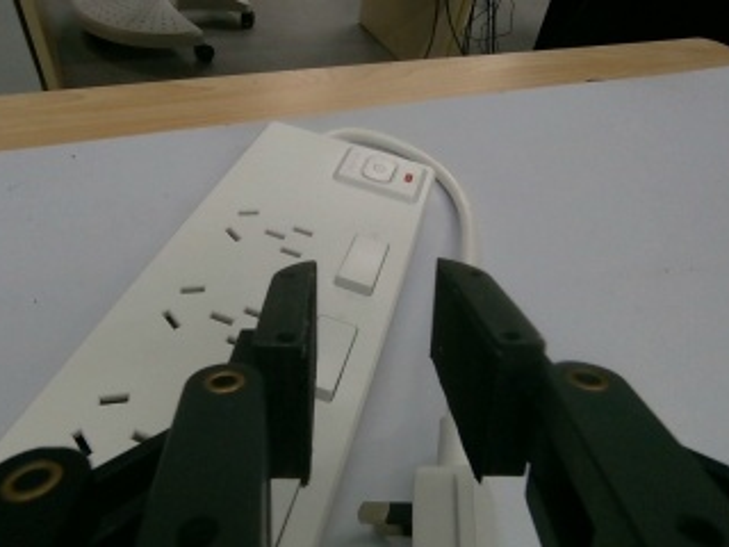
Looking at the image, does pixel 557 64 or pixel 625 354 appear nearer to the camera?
pixel 625 354

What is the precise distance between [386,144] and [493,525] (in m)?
0.20

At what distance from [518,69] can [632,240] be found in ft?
0.78

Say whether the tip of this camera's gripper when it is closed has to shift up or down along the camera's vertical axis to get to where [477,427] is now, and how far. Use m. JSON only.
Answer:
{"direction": "down", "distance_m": 0.018}

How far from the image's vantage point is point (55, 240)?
199 mm

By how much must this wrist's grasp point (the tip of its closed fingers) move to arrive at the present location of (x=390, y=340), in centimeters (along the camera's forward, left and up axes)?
(8.2, -0.9, -1.9)

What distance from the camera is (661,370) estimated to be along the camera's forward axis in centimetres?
21.0

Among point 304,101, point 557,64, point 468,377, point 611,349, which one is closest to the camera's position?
point 468,377

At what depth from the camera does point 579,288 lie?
235 mm

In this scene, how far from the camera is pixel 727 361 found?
0.22 m

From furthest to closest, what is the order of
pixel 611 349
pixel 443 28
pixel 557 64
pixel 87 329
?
pixel 443 28, pixel 557 64, pixel 611 349, pixel 87 329

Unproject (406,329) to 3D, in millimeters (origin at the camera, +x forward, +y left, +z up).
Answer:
(201, -16, -22)

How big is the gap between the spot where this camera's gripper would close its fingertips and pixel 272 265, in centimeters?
7.3

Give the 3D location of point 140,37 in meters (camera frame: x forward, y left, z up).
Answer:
(1.467, 0.693, 0.728)

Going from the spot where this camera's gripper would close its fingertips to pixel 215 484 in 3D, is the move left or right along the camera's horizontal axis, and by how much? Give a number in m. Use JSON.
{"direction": "left", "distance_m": 0.016}

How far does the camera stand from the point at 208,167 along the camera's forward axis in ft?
0.81

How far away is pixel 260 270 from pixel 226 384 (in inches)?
4.29

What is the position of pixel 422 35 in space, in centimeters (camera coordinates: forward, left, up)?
(157.1, -17.9, 75.0)

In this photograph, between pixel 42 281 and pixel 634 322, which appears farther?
pixel 634 322

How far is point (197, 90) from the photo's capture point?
337 mm

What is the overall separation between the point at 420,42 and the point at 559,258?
1528mm

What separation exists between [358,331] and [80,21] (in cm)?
179.1

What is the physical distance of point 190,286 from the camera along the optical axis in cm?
16.5

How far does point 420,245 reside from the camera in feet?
0.78

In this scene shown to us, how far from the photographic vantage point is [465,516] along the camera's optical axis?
0.391 ft

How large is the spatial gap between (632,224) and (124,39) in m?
1.64
